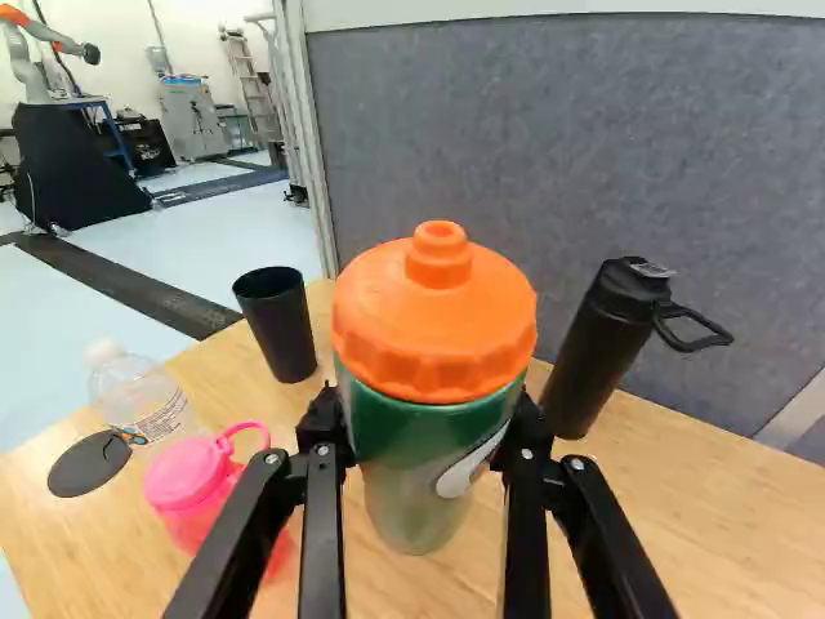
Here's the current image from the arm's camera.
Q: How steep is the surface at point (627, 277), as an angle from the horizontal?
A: 44°
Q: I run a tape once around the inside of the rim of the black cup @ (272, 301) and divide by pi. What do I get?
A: 8.3 cm
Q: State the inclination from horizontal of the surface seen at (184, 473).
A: 1°
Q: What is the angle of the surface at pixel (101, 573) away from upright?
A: 90°
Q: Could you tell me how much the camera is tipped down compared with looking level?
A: 36°
